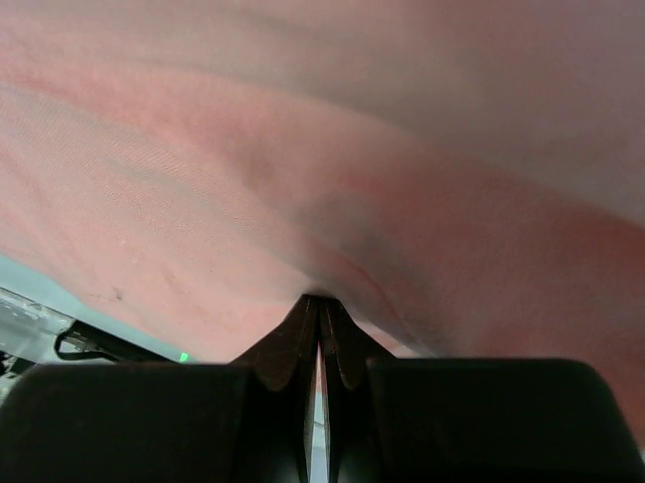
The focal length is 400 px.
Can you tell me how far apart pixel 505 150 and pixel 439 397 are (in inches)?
2.64

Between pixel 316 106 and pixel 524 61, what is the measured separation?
0.132 ft

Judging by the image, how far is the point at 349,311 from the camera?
15.0 cm

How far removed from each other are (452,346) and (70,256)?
18.2 centimetres

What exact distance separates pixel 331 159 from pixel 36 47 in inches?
2.97

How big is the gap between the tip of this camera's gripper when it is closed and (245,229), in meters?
0.039

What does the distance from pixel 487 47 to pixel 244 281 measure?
0.119 meters

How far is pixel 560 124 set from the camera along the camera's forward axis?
0.243ft

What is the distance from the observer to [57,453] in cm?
2.9

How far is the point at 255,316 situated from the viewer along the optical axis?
7.01 inches

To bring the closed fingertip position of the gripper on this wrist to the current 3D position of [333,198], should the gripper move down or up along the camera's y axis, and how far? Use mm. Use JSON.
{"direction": "up", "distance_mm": 32}

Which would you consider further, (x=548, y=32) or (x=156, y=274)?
(x=156, y=274)

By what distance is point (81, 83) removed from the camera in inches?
3.96

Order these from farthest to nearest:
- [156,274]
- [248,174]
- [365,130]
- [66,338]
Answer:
[66,338] → [156,274] → [248,174] → [365,130]

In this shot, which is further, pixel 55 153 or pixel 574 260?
pixel 55 153

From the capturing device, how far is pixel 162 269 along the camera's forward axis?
0.583ft

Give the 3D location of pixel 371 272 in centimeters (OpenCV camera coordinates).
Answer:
(1.7, 1.0, 12.8)

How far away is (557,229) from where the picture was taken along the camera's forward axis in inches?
3.73

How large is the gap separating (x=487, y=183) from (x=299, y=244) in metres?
0.059

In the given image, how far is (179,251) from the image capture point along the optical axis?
0.516 feet

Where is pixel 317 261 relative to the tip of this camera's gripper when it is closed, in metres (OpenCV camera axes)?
(0.000, -0.014, -0.018)

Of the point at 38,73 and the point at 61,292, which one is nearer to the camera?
the point at 38,73

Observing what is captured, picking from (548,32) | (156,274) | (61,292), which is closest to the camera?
(548,32)

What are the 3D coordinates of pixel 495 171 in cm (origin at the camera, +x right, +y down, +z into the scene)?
(3.9, -1.5, 8.8)

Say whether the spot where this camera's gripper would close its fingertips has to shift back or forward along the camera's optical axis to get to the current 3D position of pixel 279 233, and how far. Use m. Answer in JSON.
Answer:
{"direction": "back", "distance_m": 0.023}

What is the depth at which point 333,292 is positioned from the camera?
14.3 centimetres

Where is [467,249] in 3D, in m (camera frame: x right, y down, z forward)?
(0.040, 0.003, 0.108)
